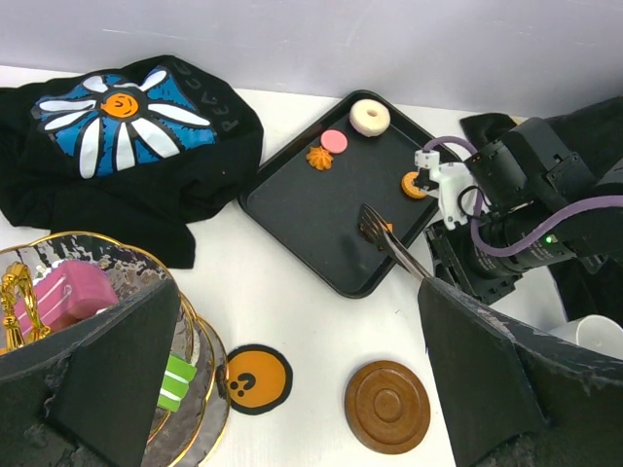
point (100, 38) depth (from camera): 598 mm.
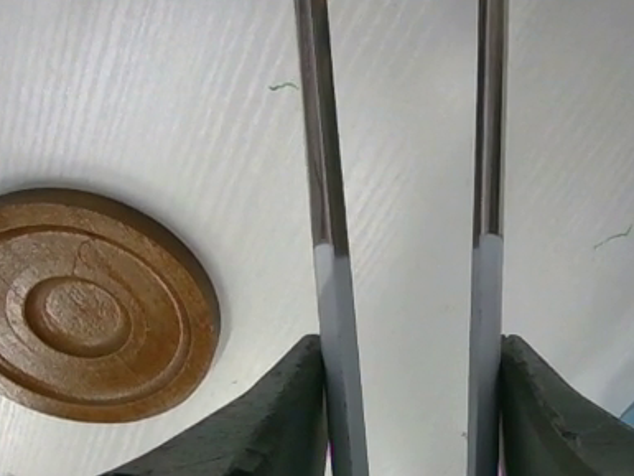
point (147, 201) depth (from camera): 274 mm.
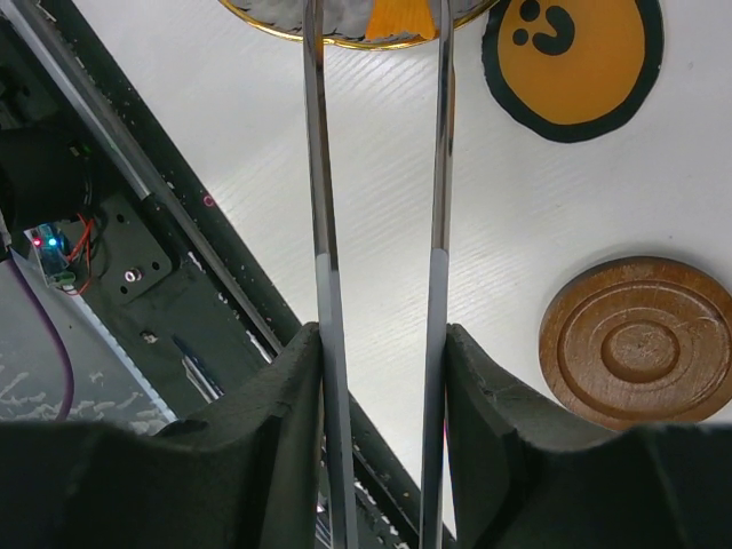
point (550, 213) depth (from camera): 266 mm.
